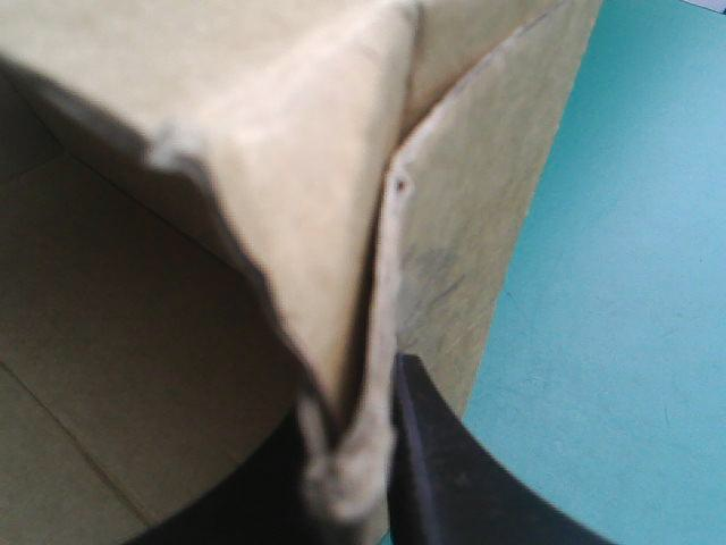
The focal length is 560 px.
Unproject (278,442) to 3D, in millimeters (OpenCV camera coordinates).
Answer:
(-12, 29, 83)

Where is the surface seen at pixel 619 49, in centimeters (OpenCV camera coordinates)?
(18.6, -14.2, 40.7)

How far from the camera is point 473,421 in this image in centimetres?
23.3

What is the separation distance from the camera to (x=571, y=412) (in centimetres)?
23.4

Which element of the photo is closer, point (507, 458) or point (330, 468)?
point (330, 468)

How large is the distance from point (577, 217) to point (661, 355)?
8.5 centimetres

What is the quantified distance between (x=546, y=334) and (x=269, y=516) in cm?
21.5

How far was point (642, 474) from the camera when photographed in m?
0.218

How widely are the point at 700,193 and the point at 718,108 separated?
87mm

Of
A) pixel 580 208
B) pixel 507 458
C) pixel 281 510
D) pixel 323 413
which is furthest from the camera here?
pixel 580 208

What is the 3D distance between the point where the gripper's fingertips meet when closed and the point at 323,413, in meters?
0.033

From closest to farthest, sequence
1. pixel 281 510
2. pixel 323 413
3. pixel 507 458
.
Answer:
pixel 281 510, pixel 323 413, pixel 507 458

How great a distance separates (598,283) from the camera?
0.904 feet

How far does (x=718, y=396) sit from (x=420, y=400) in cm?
20.1

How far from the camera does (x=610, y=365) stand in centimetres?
24.7

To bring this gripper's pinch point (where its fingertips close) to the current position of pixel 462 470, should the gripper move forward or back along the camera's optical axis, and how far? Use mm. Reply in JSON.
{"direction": "back", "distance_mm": 46}

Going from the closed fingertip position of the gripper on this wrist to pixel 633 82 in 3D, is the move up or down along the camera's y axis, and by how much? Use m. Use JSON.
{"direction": "up", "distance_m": 0.143}

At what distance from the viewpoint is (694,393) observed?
23.8 centimetres

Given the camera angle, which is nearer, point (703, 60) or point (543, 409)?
point (543, 409)

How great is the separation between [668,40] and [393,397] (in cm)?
42.3

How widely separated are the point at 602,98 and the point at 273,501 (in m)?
0.370

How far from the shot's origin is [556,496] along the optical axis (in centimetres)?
21.3

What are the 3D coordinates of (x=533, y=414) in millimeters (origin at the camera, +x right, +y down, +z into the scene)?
(71, 70, 233)

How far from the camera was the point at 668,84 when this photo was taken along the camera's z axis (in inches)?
14.95

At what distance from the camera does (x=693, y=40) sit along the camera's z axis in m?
0.414

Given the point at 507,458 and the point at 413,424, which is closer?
the point at 413,424

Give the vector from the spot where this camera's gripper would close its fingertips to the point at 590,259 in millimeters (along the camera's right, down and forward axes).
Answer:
(114, -25, 162)
